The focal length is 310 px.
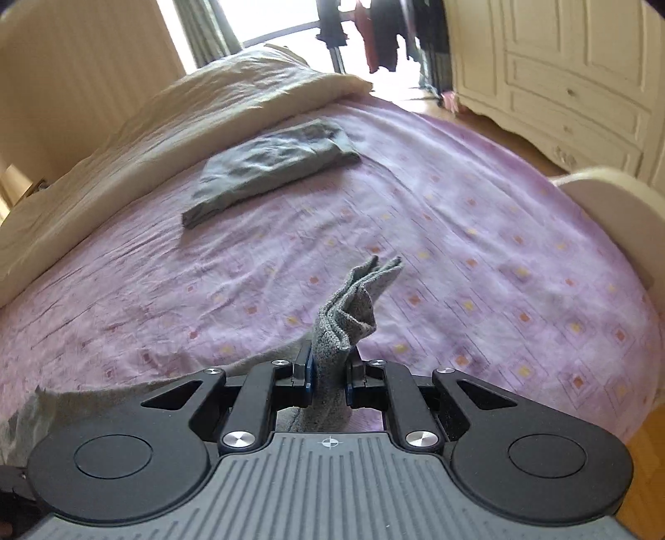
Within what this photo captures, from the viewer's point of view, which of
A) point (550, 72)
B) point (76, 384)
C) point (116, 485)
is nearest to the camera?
point (116, 485)

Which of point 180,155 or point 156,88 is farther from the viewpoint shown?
point 156,88

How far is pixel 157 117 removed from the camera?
962 millimetres

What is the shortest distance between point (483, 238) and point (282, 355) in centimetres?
25.5

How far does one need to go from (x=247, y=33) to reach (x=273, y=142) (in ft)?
7.44

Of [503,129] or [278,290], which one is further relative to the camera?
[503,129]

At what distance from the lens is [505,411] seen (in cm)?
6.1

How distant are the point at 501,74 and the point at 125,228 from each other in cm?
180.3

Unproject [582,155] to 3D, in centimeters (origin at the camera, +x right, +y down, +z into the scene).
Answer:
(114.7, -55.6, 96.9)

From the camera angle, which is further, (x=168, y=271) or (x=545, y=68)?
(x=545, y=68)

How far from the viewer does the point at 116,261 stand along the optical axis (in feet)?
1.69

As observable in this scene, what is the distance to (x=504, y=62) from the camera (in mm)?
1126

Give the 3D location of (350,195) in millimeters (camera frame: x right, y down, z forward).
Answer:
(30, -120, 439)

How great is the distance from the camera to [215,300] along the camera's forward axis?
1.209ft

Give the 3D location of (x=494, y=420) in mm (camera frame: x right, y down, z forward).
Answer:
(38, 33, 59)

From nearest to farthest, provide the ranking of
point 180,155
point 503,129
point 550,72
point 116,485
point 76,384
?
point 116,485
point 76,384
point 180,155
point 550,72
point 503,129

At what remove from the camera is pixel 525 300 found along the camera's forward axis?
258 millimetres

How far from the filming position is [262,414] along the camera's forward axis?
0.07 metres

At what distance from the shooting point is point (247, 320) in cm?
33.5

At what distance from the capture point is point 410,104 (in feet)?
6.62

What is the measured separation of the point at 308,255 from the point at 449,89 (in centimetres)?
219.1

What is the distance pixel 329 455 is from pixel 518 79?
1765mm

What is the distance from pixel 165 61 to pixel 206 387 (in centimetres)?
226.6
